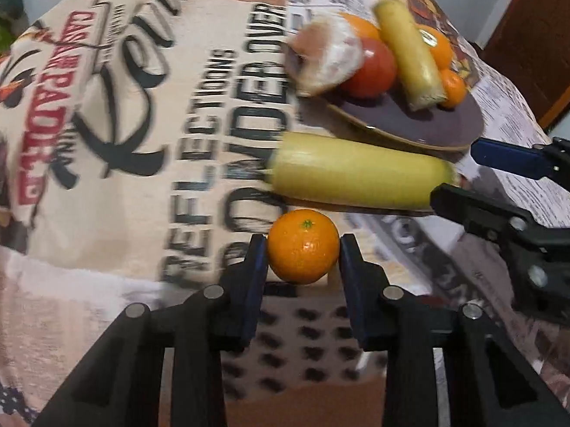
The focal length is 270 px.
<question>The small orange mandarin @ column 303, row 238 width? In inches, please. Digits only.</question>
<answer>1.2</answer>
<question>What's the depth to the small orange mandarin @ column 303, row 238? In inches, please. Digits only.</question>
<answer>4.2</answer>
